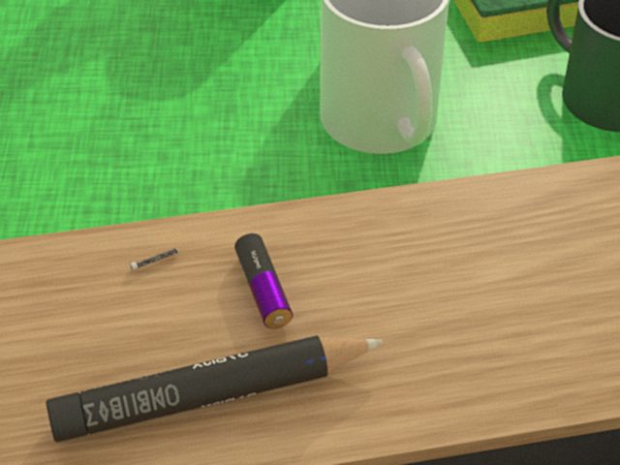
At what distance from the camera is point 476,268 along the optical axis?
1.977 ft

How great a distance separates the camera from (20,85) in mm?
951

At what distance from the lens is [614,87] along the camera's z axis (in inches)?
34.91

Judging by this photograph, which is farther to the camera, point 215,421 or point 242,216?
point 242,216

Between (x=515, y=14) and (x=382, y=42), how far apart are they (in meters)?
0.192

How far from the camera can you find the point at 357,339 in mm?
556

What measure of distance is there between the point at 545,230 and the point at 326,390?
14.8cm

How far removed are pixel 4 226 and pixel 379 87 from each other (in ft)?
0.895

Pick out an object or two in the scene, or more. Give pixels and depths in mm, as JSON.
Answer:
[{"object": "mug", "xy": [381, 72], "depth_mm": 844}, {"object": "bolt", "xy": [152, 260], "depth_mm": 602}]

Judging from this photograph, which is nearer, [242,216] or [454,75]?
[242,216]

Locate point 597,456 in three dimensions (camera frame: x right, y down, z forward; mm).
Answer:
(144, 113, 625)

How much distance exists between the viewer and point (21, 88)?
3.111ft

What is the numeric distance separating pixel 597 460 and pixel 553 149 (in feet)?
1.071

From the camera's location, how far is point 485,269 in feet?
1.975

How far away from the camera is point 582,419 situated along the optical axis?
21.33 inches

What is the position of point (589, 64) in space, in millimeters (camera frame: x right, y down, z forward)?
(199, -120, 887)

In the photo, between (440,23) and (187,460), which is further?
(440,23)

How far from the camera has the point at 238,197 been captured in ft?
2.847
